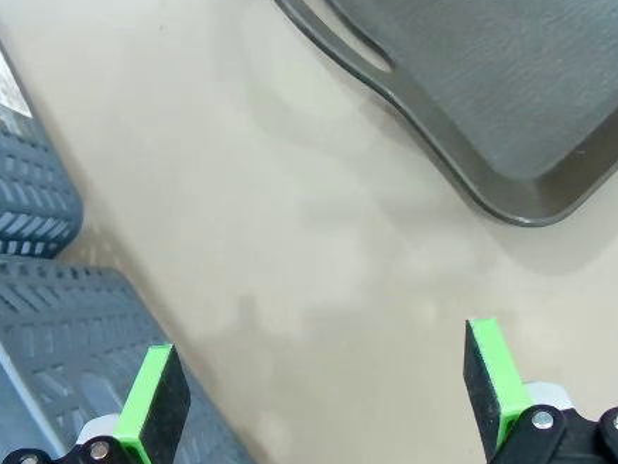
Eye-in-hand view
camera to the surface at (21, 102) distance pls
0.266 m
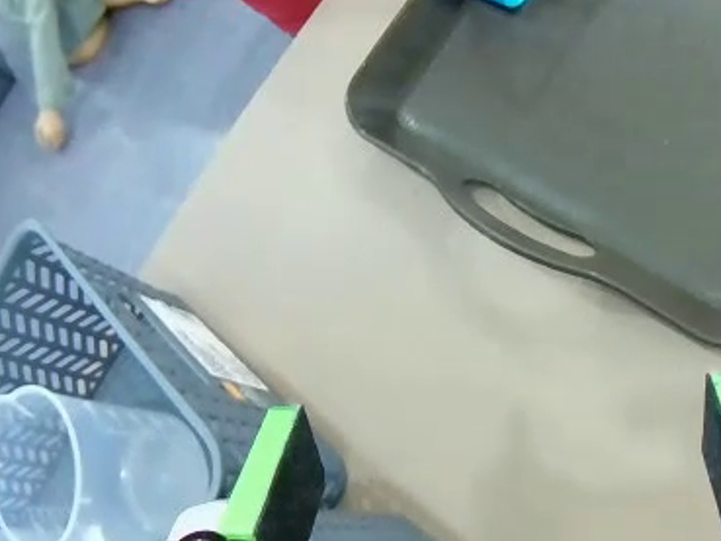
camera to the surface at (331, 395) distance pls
0.418 m
